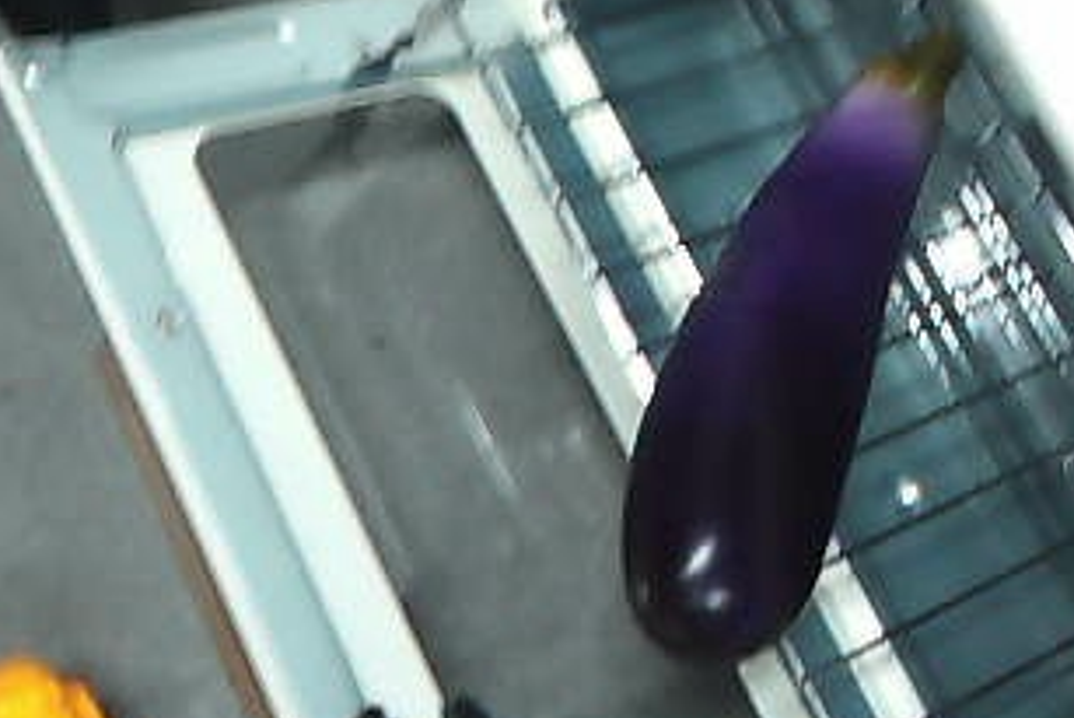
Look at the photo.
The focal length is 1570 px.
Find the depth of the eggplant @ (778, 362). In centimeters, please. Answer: 38.1 cm
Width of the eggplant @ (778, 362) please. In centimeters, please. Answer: 4.8 cm
